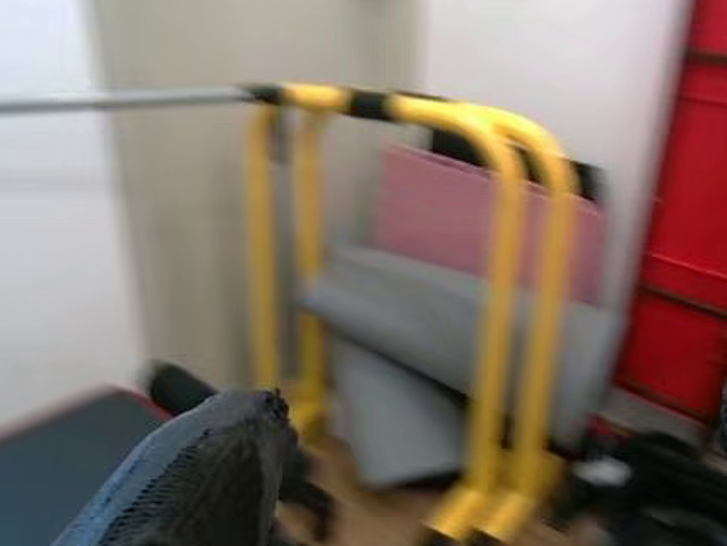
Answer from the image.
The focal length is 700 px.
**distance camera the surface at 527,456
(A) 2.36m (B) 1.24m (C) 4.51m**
(B)

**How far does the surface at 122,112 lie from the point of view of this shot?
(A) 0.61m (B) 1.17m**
(B)

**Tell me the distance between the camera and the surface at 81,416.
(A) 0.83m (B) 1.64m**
(A)

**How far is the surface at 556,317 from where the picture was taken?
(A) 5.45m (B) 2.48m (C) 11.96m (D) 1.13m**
(D)

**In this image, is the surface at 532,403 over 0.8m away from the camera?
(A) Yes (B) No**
(A)

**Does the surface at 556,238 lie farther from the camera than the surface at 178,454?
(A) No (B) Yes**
(B)

